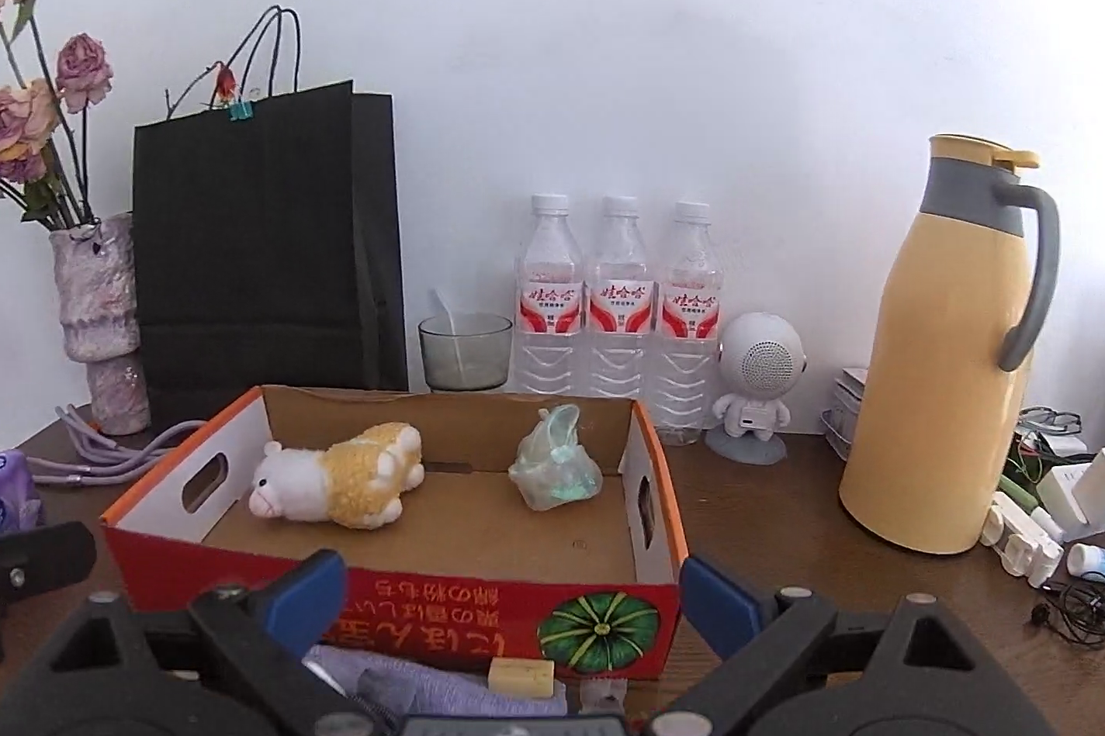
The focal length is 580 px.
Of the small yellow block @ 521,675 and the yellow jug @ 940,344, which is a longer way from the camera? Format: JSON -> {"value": "yellow jug"}
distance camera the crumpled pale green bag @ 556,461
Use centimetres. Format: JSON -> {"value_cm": 40}
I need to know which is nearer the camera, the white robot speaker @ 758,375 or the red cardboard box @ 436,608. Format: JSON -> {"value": "red cardboard box"}
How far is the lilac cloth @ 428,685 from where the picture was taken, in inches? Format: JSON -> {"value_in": 9}
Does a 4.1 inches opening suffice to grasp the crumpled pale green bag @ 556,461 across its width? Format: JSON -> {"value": true}
